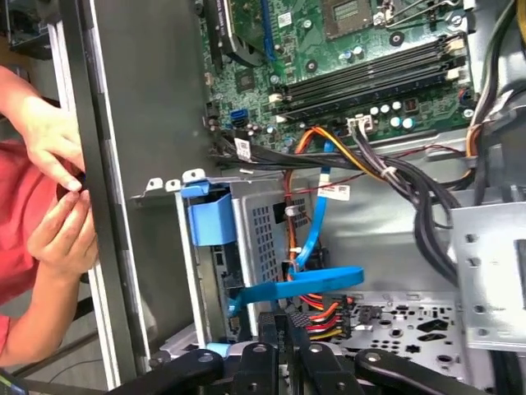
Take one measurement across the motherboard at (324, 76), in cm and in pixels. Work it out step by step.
Physical size ≈ 24.9 cm
Edges: (205, 76), (469, 76)
Size in pixels = 469 - 205 = 264 px
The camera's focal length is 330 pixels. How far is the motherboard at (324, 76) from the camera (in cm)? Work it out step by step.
Distance from the camera = focal length * physical size / size in pixels = 330 * 24.9 / 264 = 31.1 cm
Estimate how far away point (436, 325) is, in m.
0.25
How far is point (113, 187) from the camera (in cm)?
22.3
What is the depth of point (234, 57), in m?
0.28
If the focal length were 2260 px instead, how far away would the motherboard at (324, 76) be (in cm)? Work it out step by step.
Distance from the camera = focal length * physical size / size in pixels = 2260 * 24.9 / 264 = 213.2 cm
